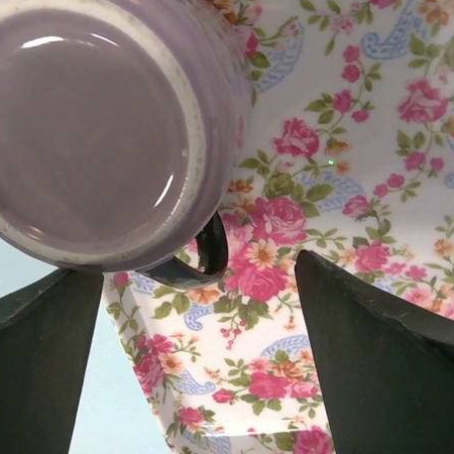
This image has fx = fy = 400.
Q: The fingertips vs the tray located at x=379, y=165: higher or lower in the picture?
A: Lower
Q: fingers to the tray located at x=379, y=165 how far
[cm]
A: Around 9.6cm
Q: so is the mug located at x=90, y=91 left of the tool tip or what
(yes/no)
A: Yes
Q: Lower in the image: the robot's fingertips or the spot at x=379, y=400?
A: The spot at x=379, y=400
